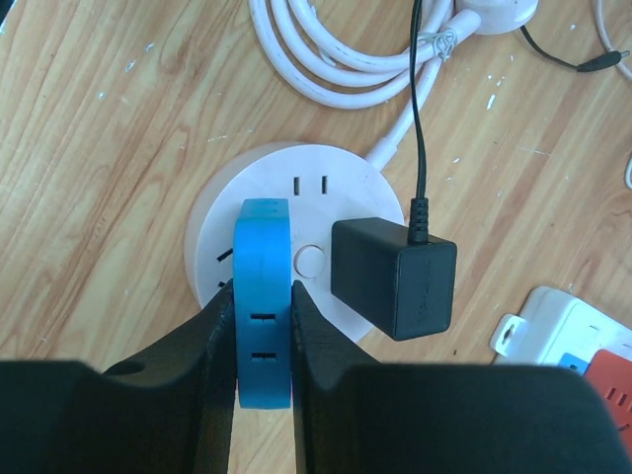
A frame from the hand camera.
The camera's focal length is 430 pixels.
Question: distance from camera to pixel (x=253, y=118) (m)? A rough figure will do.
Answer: 0.19 m.

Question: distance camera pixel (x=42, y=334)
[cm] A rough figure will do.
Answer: 17 cm.

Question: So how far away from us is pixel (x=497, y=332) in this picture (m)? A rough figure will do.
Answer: 0.29 m.

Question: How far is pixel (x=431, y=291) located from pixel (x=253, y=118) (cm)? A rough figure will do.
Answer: 11 cm.

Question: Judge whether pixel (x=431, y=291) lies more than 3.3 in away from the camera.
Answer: Yes.

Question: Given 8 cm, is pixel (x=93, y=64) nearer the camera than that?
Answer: No.

